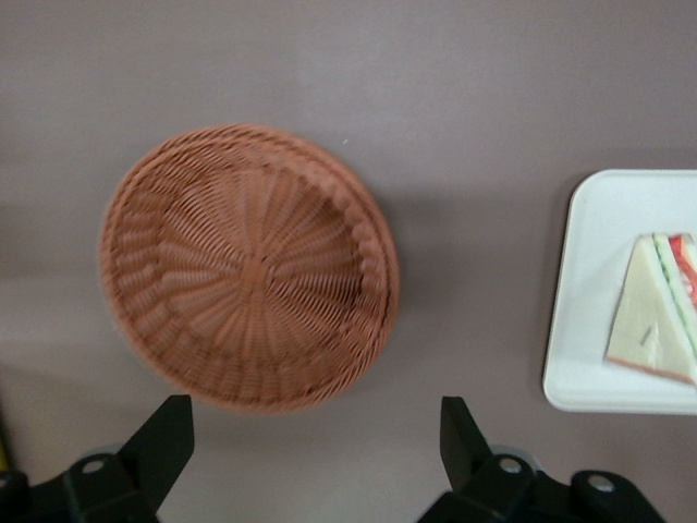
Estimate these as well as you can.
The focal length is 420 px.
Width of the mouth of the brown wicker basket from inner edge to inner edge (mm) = 276
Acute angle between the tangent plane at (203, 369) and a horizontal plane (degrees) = 51
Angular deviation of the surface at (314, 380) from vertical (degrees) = 34
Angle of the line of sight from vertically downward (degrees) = 17
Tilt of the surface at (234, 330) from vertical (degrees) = 85
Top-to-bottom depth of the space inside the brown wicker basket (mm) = 49
